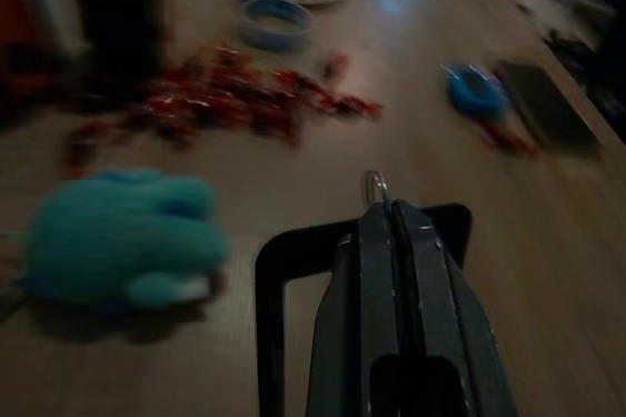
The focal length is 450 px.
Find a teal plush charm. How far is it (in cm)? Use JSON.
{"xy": [122, 240], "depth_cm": 22.6}
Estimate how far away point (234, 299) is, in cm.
25.8
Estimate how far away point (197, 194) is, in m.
0.266
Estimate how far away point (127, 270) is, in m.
0.225
